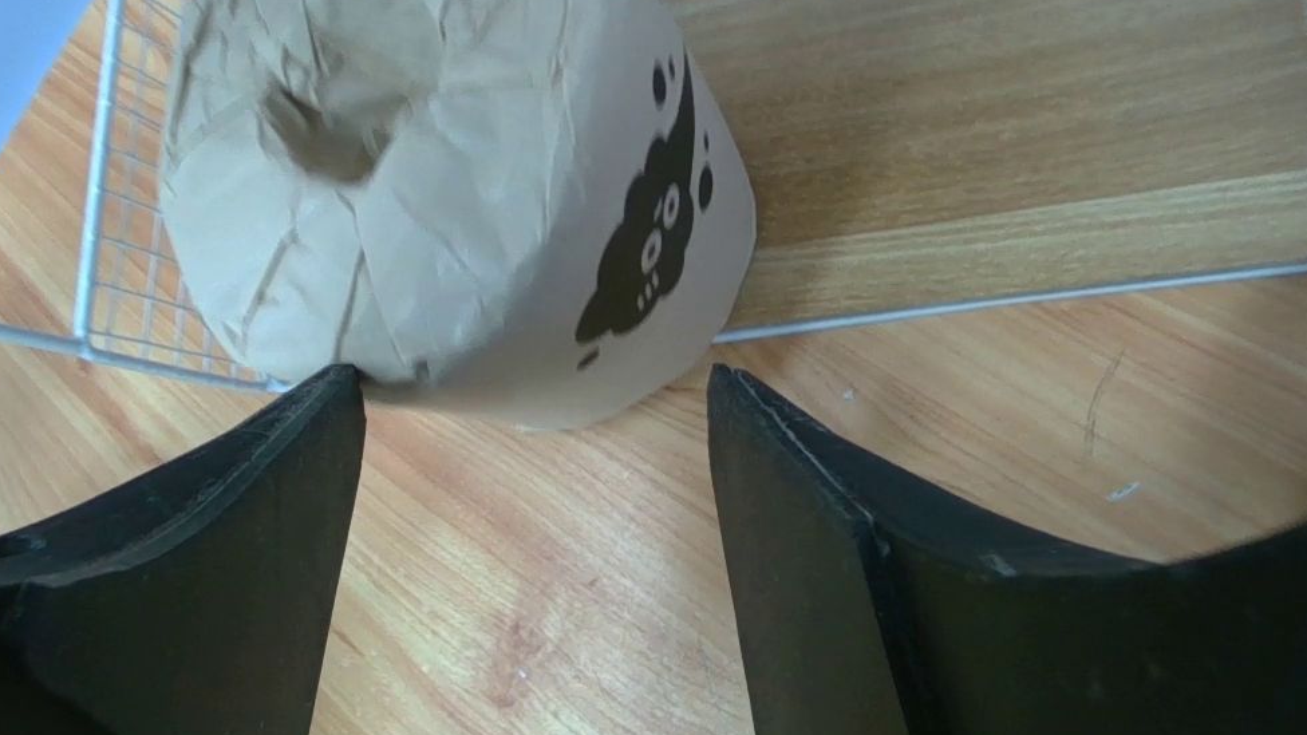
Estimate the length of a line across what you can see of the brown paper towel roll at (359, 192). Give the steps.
Physical size ≈ 10.2 cm
Opposite edges: (182, 281), (679, 32)
Apparent size = √((679 − 182)² + (281 − 32)²) = 556 px
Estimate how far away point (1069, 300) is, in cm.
21.3
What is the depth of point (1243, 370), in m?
0.20
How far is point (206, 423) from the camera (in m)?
0.31
